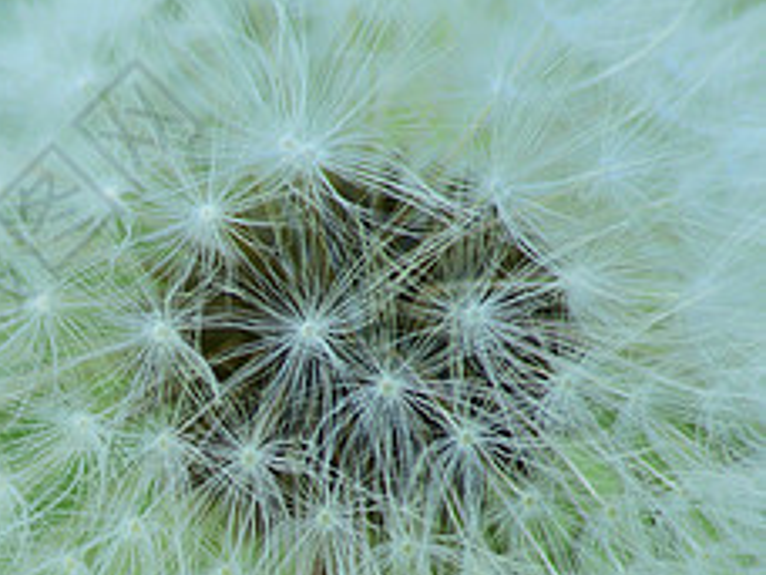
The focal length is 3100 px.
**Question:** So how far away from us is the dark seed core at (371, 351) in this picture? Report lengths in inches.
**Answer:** ~4.7 inches.

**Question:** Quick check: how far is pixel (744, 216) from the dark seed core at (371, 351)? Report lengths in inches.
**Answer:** ~0.7 inches.

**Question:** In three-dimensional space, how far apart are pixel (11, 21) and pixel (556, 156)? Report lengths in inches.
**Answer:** ~1.0 inches.

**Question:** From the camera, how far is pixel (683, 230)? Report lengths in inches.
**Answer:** ~4.8 inches.

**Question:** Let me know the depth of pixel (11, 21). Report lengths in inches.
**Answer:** ~5.3 inches.

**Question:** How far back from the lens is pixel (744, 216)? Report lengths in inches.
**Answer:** ~4.8 inches.

